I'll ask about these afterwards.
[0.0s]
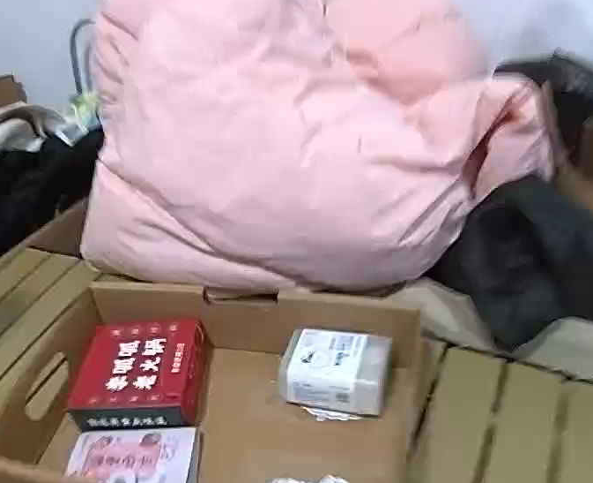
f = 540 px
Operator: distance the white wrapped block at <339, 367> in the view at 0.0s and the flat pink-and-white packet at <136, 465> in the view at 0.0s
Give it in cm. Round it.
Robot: Straight line: 17cm.
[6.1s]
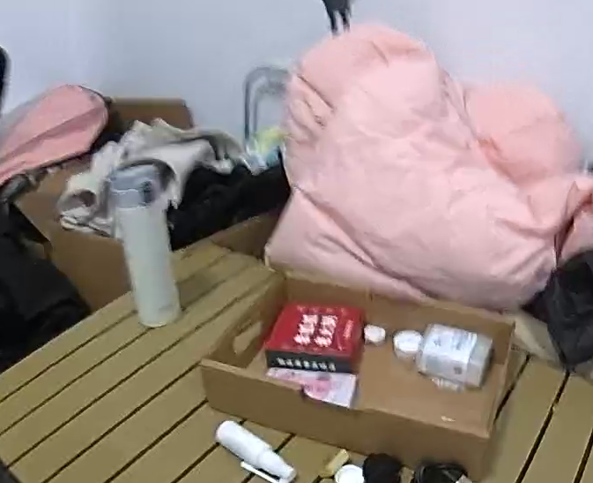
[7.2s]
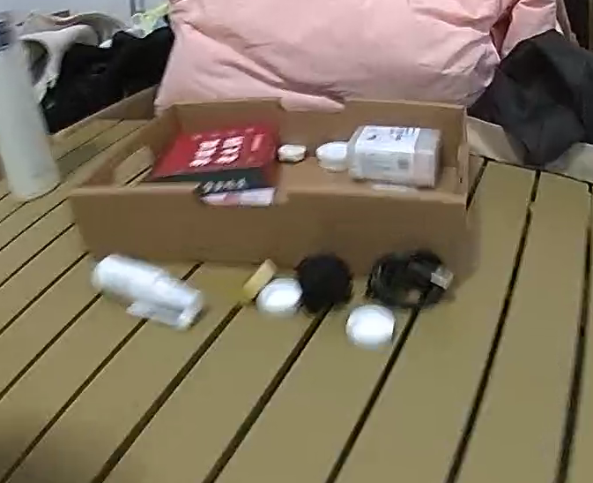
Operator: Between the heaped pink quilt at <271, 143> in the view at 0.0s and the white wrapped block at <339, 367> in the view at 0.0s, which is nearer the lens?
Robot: That would be the white wrapped block.
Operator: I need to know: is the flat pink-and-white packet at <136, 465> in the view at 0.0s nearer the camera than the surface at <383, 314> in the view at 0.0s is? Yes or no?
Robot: yes
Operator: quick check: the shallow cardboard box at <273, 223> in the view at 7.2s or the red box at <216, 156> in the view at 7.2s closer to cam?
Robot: The shallow cardboard box is closer.
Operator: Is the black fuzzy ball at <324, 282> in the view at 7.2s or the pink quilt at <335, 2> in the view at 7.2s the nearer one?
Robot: The black fuzzy ball is the nearer one.
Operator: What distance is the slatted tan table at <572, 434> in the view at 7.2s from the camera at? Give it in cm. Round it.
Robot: It's roughly 27cm from the lens.
